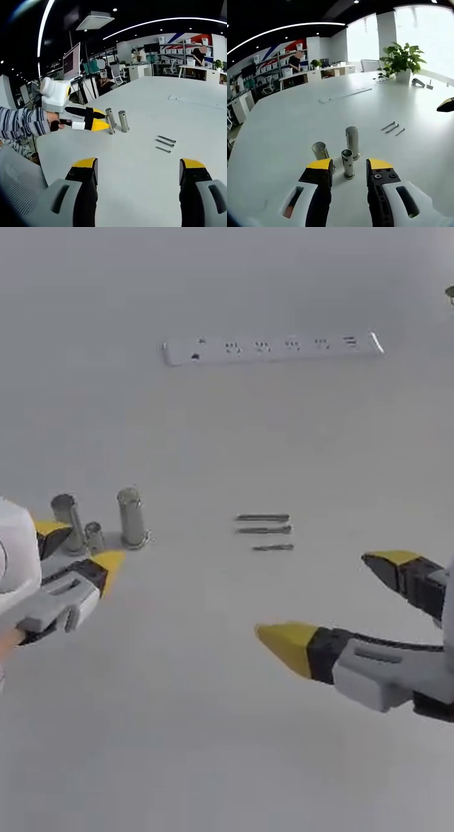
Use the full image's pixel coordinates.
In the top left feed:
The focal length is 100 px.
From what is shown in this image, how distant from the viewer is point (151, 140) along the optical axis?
0.24m

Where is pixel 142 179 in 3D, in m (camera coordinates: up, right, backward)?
(-0.127, 0.051, -0.157)

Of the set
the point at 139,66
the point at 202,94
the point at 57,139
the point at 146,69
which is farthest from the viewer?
the point at 146,69

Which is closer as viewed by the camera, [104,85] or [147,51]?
[104,85]

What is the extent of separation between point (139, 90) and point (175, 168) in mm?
556

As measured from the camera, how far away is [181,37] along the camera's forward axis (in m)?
3.10

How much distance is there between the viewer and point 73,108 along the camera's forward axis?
0.26 meters

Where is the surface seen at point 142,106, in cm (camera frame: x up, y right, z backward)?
(3.0, 12.5, -41.8)

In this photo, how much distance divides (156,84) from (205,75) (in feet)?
7.71

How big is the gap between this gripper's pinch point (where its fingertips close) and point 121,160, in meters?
0.10

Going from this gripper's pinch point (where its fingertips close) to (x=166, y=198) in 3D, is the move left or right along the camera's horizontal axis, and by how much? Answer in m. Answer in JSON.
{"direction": "right", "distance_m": 0.052}

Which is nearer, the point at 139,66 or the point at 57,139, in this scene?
the point at 57,139

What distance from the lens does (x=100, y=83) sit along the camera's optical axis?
8.058 feet

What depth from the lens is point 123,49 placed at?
517.1 centimetres

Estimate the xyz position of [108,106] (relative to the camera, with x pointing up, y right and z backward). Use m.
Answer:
(0.034, -0.023, -0.497)

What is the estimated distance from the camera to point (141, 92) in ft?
1.89

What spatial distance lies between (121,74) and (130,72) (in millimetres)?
398

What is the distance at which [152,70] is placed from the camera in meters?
3.59

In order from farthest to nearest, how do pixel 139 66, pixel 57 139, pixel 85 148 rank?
pixel 139 66 > pixel 57 139 > pixel 85 148

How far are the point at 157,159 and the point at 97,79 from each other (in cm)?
255.8

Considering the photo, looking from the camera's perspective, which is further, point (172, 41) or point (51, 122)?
point (172, 41)

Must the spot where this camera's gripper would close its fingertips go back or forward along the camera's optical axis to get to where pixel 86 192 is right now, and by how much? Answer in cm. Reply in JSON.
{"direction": "back", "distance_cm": 6.5}

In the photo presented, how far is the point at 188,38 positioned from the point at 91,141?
5.86 m

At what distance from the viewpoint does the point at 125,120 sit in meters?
0.28

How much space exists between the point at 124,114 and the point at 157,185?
194 mm

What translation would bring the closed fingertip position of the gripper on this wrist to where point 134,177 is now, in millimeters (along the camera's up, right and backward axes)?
(-61, 7, -44)

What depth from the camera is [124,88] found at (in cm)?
72.8
